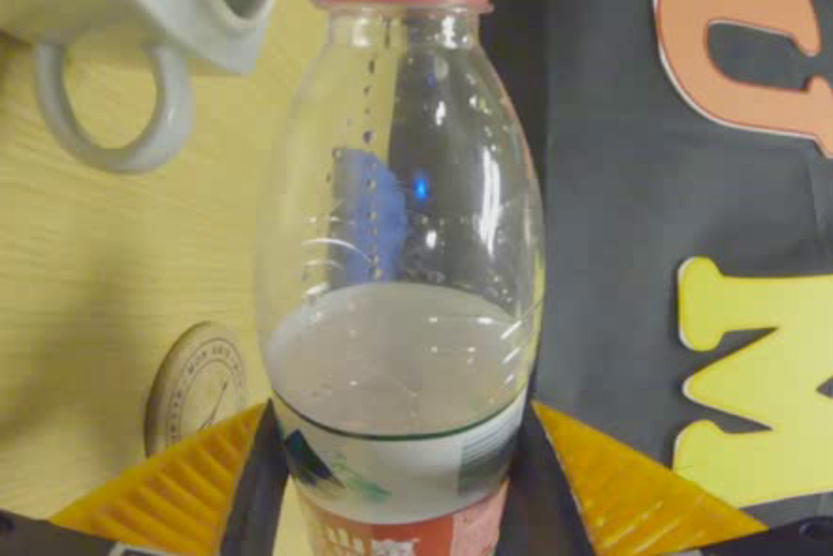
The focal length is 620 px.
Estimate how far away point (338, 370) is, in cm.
10.4
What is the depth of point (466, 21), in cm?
10.1
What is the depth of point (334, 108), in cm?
9.9
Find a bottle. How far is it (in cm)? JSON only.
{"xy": [402, 193], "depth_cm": 9.7}
